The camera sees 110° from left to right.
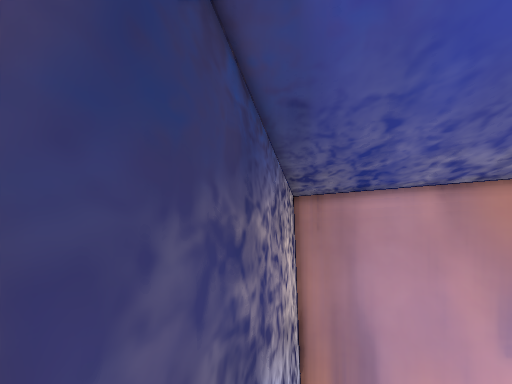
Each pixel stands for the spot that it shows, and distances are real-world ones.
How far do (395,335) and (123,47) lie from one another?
0.576 m

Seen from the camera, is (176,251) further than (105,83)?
Yes

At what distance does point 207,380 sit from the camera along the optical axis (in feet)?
0.359

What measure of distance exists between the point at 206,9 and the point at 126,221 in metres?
0.182

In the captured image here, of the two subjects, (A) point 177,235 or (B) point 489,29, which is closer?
(A) point 177,235

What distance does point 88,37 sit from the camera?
0.215 feet

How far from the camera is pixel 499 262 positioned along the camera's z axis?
36.0cm

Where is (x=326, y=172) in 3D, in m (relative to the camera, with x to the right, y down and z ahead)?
(0.165, -0.046, 0.419)

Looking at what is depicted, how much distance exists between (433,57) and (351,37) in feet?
0.313

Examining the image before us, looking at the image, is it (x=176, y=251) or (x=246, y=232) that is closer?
(x=176, y=251)

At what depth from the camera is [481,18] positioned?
6.32 inches

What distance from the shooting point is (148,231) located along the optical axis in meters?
0.081

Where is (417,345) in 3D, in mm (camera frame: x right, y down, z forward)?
(318, 303, 354)

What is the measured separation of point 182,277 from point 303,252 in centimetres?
44.2

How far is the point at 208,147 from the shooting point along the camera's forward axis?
0.439 ft

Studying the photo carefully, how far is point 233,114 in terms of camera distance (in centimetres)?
18.3

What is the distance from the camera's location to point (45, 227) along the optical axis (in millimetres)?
51

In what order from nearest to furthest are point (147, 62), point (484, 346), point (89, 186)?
point (89, 186), point (147, 62), point (484, 346)

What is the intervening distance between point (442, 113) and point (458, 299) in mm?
371

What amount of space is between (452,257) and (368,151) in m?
0.306

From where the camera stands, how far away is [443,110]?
250mm

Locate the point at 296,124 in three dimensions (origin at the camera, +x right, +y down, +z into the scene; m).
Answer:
(0.065, -0.108, 0.287)

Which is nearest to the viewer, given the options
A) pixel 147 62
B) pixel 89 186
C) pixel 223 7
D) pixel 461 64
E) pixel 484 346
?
pixel 89 186
